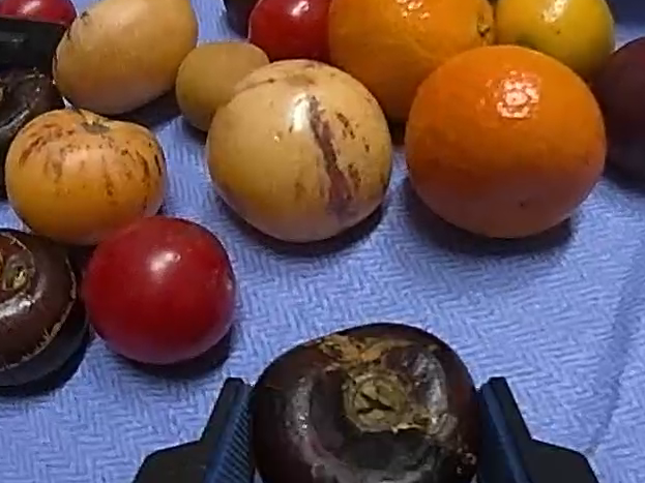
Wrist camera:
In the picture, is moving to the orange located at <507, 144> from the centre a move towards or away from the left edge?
away from
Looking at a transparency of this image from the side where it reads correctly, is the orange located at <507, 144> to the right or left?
right
